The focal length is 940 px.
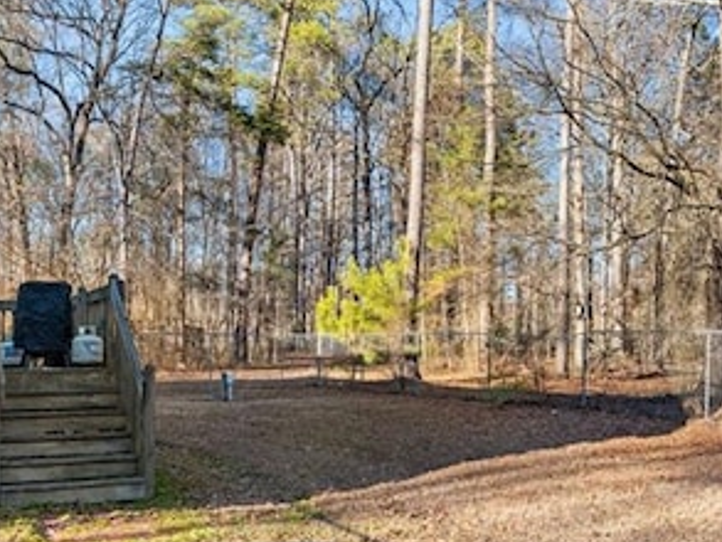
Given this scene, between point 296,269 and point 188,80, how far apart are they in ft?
37.8

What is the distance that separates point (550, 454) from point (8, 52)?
20859mm

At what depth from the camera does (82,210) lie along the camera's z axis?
29875 millimetres

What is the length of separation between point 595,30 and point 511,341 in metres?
5.76

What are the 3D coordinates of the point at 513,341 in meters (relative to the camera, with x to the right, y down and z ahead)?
(2.91, 1.34, 17.58)

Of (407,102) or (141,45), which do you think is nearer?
(141,45)

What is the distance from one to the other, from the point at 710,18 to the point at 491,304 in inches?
319

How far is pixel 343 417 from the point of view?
13.1 meters

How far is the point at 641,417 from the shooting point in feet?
42.5

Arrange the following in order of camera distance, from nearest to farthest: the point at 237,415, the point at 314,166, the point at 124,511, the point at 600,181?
the point at 124,511 < the point at 237,415 < the point at 600,181 < the point at 314,166

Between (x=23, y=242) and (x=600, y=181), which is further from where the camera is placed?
(x=23, y=242)

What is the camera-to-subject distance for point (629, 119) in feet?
39.7

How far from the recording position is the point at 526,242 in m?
18.8

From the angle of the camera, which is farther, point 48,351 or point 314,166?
point 314,166

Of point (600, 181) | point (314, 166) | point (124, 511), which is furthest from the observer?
point (314, 166)

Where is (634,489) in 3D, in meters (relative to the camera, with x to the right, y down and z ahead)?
(2.37, 1.89, 7.86)

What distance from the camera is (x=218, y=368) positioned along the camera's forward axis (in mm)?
24556

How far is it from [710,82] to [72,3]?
1529 centimetres

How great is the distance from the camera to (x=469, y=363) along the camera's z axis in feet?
64.3

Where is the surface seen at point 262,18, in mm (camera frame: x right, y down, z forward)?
(-2623, -6856, 26547)

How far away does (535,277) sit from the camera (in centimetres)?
1874

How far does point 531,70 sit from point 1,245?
21562 millimetres

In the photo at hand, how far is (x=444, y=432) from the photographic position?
11.8 meters
